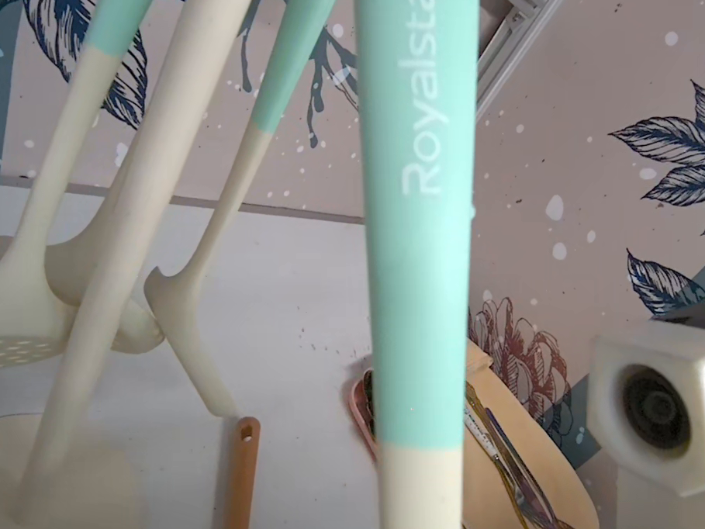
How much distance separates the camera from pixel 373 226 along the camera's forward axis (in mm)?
69

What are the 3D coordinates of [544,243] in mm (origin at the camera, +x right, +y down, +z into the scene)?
(294, -29, 767)

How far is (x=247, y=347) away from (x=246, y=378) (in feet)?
0.129

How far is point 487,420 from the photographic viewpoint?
0.685 m

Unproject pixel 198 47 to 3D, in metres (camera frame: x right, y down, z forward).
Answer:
(-0.053, -0.072, 0.197)

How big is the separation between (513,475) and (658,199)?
38.8 centimetres

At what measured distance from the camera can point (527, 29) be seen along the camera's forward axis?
775mm

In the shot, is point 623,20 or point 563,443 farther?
point 563,443

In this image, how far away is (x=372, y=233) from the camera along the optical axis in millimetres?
70

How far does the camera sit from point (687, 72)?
627 mm

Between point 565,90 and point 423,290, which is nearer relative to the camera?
point 423,290

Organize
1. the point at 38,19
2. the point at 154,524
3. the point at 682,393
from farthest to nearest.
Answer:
the point at 38,19
the point at 154,524
the point at 682,393

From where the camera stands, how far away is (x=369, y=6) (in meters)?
0.063

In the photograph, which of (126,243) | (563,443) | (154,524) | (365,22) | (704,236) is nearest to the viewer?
(365,22)

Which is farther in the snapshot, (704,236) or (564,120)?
(564,120)

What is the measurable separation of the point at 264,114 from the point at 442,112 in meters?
0.188

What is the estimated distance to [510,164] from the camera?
2.657 feet

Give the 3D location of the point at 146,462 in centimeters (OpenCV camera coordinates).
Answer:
(-15.9, 14.7, 43.2)

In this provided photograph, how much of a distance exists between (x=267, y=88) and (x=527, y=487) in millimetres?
582

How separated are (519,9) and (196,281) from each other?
651 millimetres

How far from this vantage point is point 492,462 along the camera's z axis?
636 mm

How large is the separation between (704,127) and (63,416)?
2.338 feet

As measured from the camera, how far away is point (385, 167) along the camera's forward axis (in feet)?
0.217
